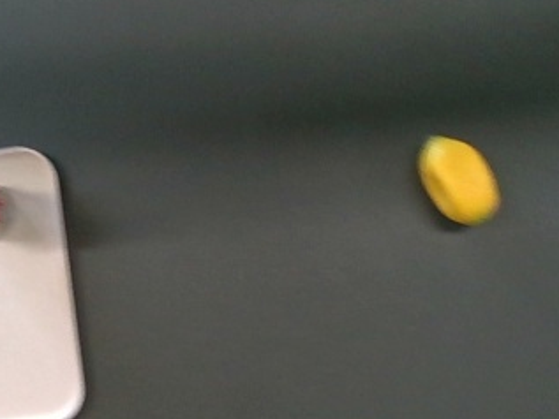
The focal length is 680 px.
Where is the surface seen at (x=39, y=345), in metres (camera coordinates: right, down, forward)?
(-0.229, 0.131, 0.623)

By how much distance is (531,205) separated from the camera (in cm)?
68.0

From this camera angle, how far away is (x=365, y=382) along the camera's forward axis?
64.6 cm

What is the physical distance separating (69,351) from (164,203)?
0.554ft

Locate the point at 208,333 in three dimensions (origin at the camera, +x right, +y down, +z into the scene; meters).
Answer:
(-0.068, 0.119, 0.639)

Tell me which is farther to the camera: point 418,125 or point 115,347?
point 418,125

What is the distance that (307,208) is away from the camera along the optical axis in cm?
66.1

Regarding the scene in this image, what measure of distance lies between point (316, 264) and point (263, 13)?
25.1cm

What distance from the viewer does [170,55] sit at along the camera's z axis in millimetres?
668

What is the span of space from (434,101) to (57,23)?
1.228ft

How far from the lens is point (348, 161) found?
2.199ft

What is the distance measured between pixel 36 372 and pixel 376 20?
47.4 cm

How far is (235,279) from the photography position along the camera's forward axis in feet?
2.12

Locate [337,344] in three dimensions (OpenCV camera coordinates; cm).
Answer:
(5.5, 12.9, 64.8)

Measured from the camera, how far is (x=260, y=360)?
0.64 meters

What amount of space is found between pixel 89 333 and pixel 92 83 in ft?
0.80

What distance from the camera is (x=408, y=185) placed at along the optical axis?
67.2 centimetres

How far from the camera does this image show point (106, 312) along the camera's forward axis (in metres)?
0.63

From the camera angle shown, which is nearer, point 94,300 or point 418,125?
point 94,300

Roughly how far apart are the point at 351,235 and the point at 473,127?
0.16 m
